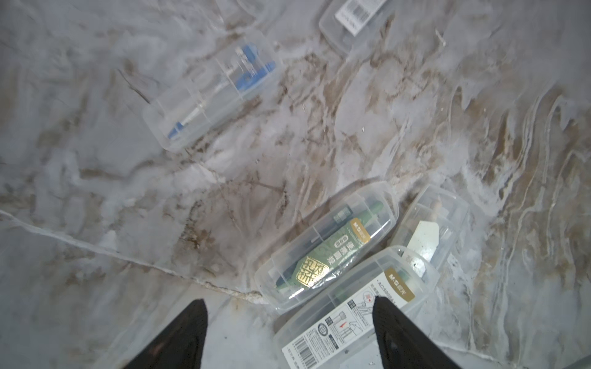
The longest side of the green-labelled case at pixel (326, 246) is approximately 14.1 cm.
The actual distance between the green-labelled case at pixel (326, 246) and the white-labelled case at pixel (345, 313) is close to 4.8 cm.
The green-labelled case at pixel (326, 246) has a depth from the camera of 17.3 cm.
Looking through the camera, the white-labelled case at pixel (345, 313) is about 15.9 cm away.
